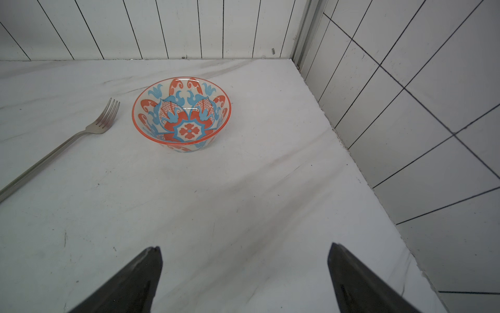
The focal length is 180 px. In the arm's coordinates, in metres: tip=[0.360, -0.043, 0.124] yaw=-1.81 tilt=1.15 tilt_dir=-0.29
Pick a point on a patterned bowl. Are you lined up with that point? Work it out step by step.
Patterned bowl: at (189, 108)
Spot straight below the gripper: (232, 280)
Error right in the image ≈ -0.082 m
Error up in the image ≈ 0.211 m
Image right, in the arm's axes = (cos(yaw), sin(yaw)) = (cos(-1.81), sin(-1.81)) = (-0.237, -0.972)
Image up, in the arm's axes = (-sin(yaw), cos(yaw)) = (0.972, -0.237)
Move = error right × image right + error up × image up = -0.082 × (-0.237, -0.972) + 0.211 × (0.972, -0.237) = (0.225, 0.030) m
Target = tip + move = (0.360, -0.043) + (0.225, 0.030) = (0.585, -0.013) m
Distance to move = √(0.225² + 0.030²) = 0.227 m
Lined up (within 0.02 m)? 0.227 ≥ 0.02, so no
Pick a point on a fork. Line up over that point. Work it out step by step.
Fork: at (102, 122)
Spot straight below the gripper: (232, 280)
Error right in the image ≈ -0.205 m
Error up in the image ≈ 0.178 m
Image right, in the arm's axes = (cos(yaw), sin(yaw)) = (cos(-1.81), sin(-1.81)) = (-0.237, -0.972)
Image up, in the arm's axes = (-sin(yaw), cos(yaw)) = (0.972, -0.237)
Move = error right × image right + error up × image up = -0.205 × (-0.237, -0.972) + 0.178 × (0.972, -0.237) = (0.222, 0.157) m
Target = tip + move = (0.360, -0.043) + (0.222, 0.157) = (0.582, 0.114) m
Distance to move = √(0.222² + 0.157²) = 0.272 m
Already lined up (within 0.02 m)? 0.272 ≥ 0.02, so no
